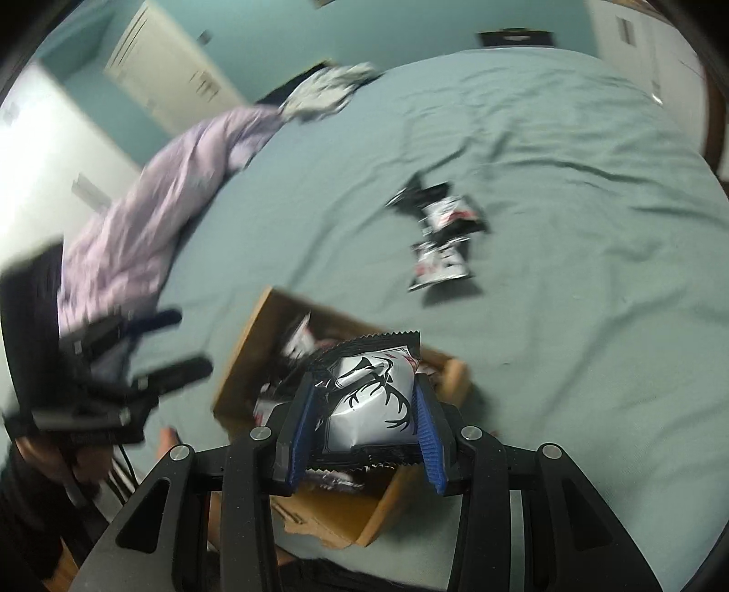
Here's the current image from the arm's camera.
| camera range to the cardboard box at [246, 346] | 9 in |
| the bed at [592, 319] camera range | 7 in |
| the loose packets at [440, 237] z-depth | 10 in |
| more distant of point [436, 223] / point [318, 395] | point [436, 223] |
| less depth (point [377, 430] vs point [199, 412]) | point [377, 430] |
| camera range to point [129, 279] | 21 in |
